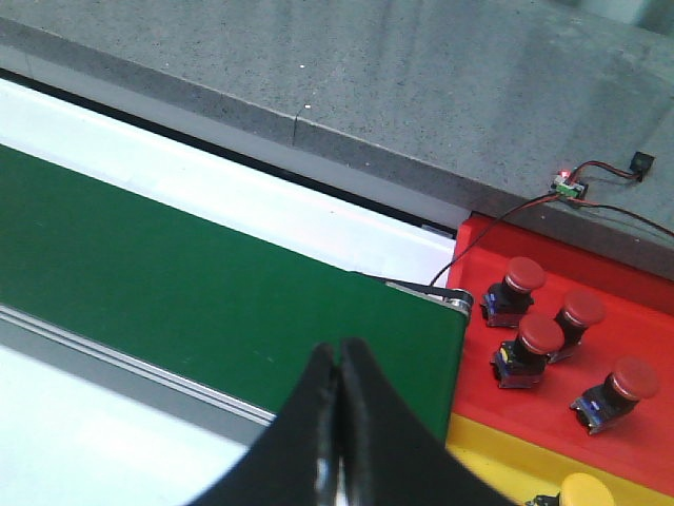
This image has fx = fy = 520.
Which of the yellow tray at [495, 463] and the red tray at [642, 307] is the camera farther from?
red tray
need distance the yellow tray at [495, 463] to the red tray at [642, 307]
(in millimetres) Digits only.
286
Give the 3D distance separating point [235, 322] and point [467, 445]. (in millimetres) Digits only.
221
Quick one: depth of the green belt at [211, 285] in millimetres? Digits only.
432
